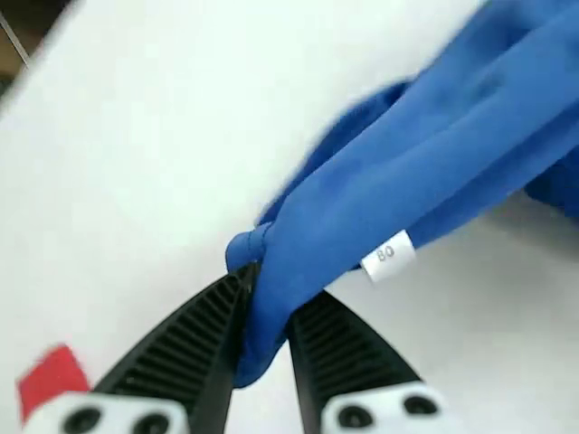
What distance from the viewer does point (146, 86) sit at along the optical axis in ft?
1.124

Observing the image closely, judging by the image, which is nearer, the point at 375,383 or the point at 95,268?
the point at 375,383

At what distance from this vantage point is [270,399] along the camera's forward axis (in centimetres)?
29.1

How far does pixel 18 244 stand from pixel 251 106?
273 millimetres

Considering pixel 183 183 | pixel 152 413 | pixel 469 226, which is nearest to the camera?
pixel 152 413

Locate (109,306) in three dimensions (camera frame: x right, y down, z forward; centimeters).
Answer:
(-15.3, 7.5, 34.9)

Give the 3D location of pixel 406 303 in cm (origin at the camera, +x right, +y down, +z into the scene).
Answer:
(7.4, 5.5, 26.0)

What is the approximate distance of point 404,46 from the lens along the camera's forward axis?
0.870ft

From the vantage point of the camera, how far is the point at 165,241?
33.0 centimetres

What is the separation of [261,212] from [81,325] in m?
0.199

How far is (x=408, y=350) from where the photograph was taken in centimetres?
25.9

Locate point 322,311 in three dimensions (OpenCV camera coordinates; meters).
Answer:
(0.009, 0.026, 0.111)

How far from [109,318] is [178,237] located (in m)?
0.097

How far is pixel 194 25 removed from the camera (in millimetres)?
325

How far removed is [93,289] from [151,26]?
229mm

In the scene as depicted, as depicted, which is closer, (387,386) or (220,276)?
(387,386)

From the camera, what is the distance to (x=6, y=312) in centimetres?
39.7

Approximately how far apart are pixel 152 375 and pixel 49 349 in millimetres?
355

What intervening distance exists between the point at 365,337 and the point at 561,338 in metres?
0.192

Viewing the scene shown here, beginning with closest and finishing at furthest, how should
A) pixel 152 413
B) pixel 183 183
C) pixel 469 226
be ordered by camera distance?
pixel 152 413
pixel 469 226
pixel 183 183

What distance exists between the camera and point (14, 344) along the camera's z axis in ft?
1.276

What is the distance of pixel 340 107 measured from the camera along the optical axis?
280 millimetres

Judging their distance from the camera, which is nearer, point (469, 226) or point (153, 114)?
point (469, 226)
